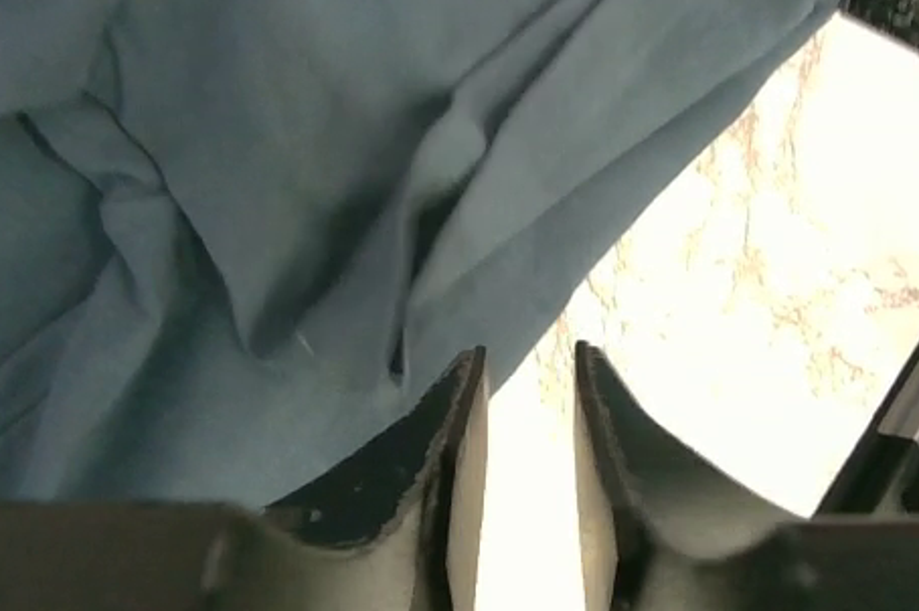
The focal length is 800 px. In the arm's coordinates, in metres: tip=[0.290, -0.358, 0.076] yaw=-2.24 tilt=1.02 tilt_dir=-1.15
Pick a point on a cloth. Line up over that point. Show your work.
Cloth: at (284, 81)
Going straight down, the gripper lands at: (398, 339)
Offset right in the image ≈ -0.027 m
Offset up in the image ≈ 0.059 m
Image right, in the arm's axes = (cos(yaw), sin(yaw)) = (cos(-2.24), sin(-2.24)) = (-0.620, -0.784)
Image up, in the arm's axes = (-sin(yaw), cos(yaw)) = (0.784, -0.620)
Move = offset right × image right + offset up × image up = -0.027 × (-0.620, -0.784) + 0.059 × (0.784, -0.620) = (0.063, -0.015) m
Goal = tip + move = (0.290, -0.358) + (0.063, -0.015) = (0.353, -0.373) m
Length of the move = √(0.063² + (-0.015)²) = 0.065 m
Lined up to begin with (within 0.02 m)? 0.065 ≥ 0.02, so no
